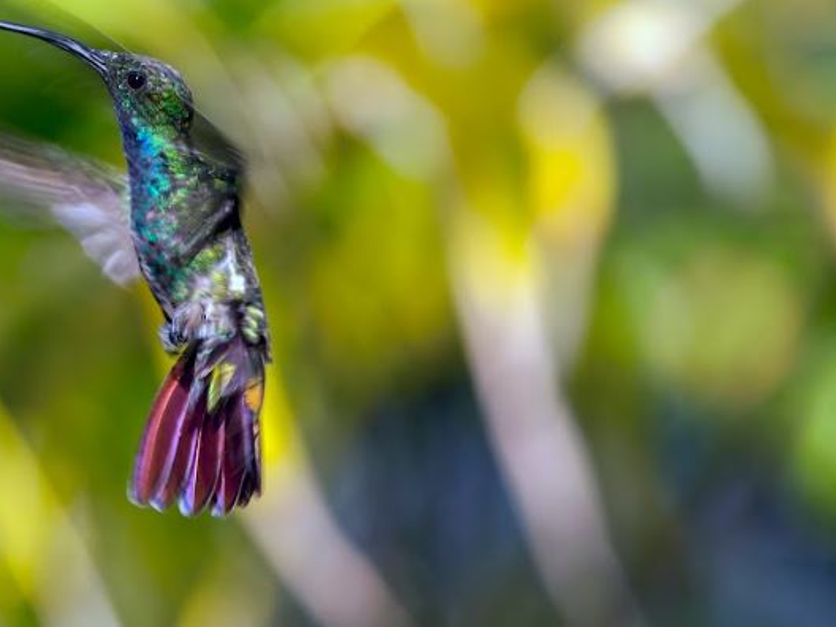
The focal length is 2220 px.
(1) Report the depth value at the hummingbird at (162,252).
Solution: 406 mm
